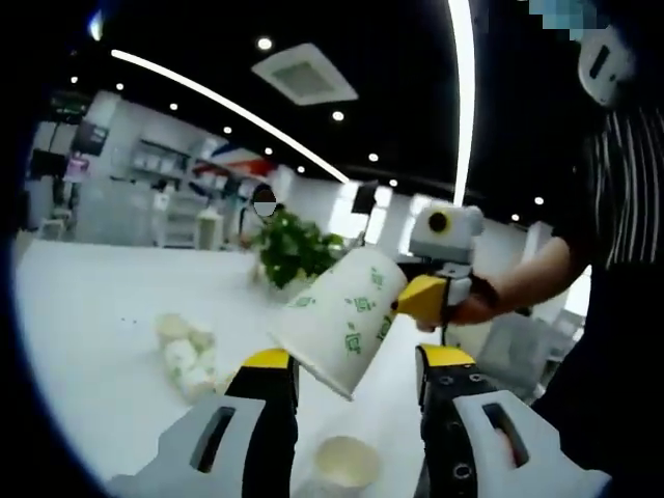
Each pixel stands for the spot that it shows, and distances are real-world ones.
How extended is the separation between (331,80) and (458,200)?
4016mm

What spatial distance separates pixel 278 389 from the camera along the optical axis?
0.229 feet

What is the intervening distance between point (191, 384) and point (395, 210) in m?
5.570

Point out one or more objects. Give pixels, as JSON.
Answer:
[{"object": "white table", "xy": [94, 332]}]

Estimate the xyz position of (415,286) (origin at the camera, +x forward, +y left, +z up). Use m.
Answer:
(0.142, -0.042, -0.022)

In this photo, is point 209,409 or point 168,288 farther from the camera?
point 168,288

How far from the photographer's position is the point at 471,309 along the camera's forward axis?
0.784ft

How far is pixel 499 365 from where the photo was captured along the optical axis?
91.8cm

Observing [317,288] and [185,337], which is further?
[185,337]

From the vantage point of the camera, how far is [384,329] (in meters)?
0.125

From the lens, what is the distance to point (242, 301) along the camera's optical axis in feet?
2.063

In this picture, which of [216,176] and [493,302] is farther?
[216,176]

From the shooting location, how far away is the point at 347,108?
2923 mm

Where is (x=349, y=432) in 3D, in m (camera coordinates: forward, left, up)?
(0.272, 0.005, -0.292)

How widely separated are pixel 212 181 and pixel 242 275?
181.64 inches

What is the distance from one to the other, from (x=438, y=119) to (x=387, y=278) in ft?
10.701

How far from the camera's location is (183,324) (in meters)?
0.280

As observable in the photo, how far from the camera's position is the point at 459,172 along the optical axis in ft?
10.658
